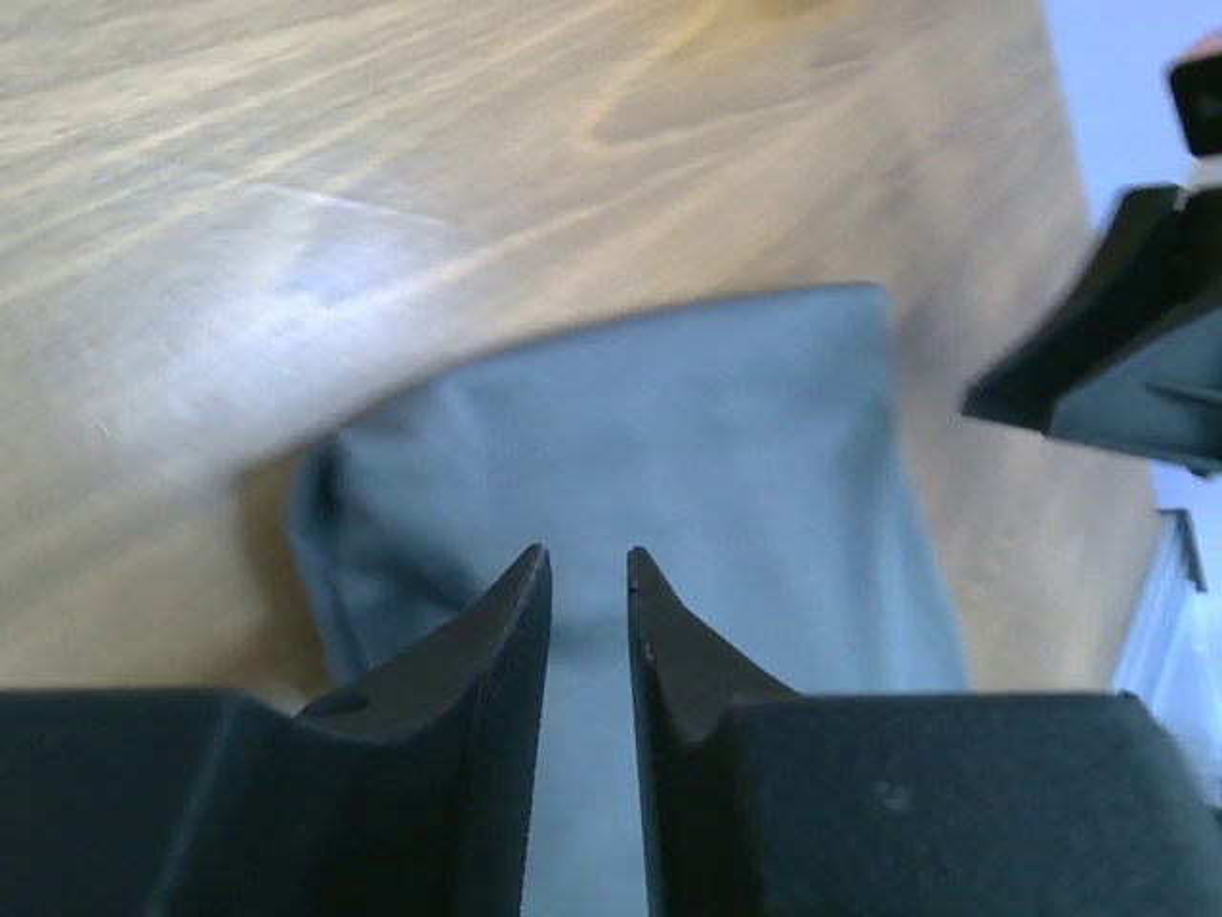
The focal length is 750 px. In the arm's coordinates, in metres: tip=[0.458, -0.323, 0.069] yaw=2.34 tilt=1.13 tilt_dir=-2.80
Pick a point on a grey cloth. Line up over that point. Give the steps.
Grey cloth: at (715, 434)
Where the gripper would land: (459, 557)
Gap right in the image ≈ 0.100 m
Gap up in the image ≈ 0.040 m
Image right, in the arm's axes = (cos(yaw), sin(yaw)) = (cos(2.34), sin(2.34)) = (-0.696, 0.718)
Image up, in the arm's axes = (-sin(yaw), cos(yaw)) = (-0.718, -0.696)
Move = gap right * image right + gap up * image up = 0.100 * (-0.696, 0.718) + 0.040 * (-0.718, -0.696) = (-0.098, 0.044) m
Target = tip + move = (0.458, -0.323) + (-0.098, 0.044) = (0.360, -0.279) m
Length of the move = sqrt((-0.098)^2 + 0.044^2) = 0.107 m
Lined up before moving (within 0.02 m)? 0.107 >= 0.02, so no
